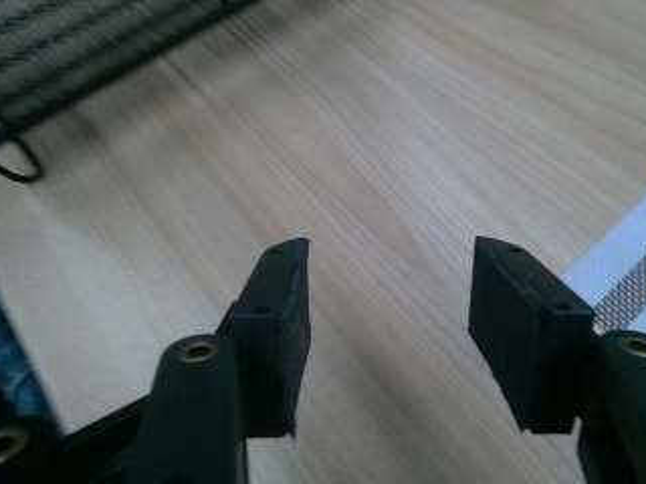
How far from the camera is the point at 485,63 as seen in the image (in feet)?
0.636

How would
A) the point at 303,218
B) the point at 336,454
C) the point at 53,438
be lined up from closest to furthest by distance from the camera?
the point at 53,438 → the point at 336,454 → the point at 303,218

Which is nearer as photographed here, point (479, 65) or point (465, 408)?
point (465, 408)

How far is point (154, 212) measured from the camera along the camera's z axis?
0.170 meters

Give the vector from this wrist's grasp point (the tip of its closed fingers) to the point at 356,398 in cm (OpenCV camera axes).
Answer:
(-0.7, 4.2, 2.3)

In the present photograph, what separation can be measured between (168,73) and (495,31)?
154 mm

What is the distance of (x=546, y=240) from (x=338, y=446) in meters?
0.100

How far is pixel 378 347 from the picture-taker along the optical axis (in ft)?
0.462

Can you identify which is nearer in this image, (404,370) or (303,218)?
(404,370)

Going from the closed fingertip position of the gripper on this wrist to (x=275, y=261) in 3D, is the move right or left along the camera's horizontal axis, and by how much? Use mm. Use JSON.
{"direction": "left", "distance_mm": 27}

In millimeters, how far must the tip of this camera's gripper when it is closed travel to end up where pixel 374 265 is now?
42

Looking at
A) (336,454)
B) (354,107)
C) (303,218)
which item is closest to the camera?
(336,454)

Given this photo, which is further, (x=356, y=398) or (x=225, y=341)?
(x=356, y=398)

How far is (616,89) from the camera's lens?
0.182 meters

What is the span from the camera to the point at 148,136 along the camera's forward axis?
0.188 metres

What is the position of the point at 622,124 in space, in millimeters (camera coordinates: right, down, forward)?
(125, -49, 174)

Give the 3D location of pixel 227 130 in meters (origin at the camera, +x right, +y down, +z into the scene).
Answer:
(-0.040, -0.047, 0.186)

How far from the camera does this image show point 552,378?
2.77 inches

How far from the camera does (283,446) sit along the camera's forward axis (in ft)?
0.427

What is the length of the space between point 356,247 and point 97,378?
94mm

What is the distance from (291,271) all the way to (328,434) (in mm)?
68

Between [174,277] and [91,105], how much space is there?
95mm

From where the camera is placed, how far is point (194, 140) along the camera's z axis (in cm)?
18.5

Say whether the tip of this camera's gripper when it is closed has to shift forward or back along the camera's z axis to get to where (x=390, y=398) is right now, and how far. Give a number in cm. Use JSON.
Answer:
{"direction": "forward", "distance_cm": 2.2}

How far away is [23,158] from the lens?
0.185 metres

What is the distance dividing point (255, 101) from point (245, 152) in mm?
27

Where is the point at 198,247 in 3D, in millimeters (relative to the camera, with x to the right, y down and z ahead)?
(-44, 2, 162)
